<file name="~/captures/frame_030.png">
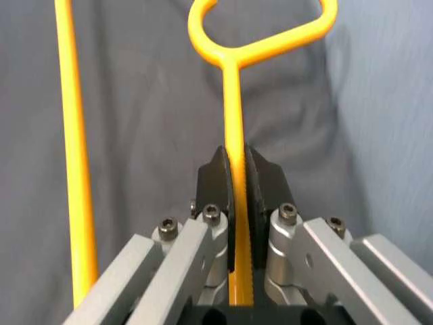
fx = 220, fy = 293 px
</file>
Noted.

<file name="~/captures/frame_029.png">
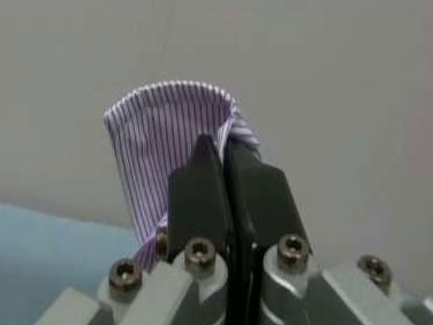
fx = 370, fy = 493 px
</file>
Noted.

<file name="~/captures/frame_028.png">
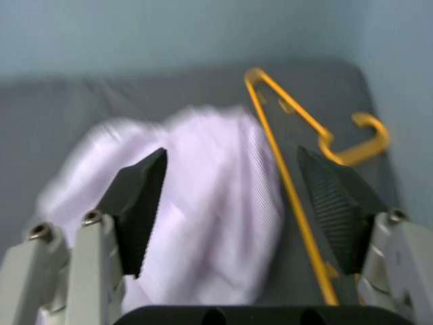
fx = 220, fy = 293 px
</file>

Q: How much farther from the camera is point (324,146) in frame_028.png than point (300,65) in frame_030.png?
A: 0.172 metres.
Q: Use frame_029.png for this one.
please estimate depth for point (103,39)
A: 0.605 metres.
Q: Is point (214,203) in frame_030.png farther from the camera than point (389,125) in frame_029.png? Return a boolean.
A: False
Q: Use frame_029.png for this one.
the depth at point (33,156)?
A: 0.622 metres.
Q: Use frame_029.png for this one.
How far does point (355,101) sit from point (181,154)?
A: 0.643 metres.
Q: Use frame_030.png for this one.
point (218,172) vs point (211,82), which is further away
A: Point (211,82).
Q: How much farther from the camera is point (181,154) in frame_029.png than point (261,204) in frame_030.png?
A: 0.061 metres.
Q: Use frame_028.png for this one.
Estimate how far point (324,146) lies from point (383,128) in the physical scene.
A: 0.117 metres.
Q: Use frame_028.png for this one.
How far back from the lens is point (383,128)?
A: 0.407 metres.
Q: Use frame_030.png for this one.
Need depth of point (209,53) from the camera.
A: 0.152 metres.
